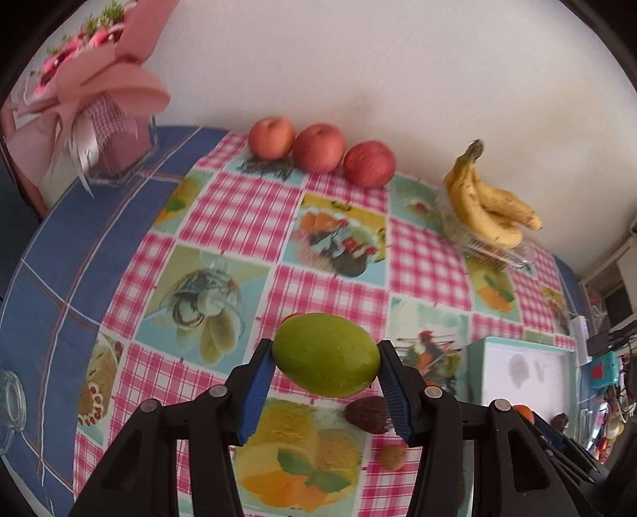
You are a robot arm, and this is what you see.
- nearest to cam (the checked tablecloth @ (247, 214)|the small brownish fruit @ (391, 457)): the small brownish fruit
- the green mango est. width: 2 inches
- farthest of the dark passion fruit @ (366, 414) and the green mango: the dark passion fruit
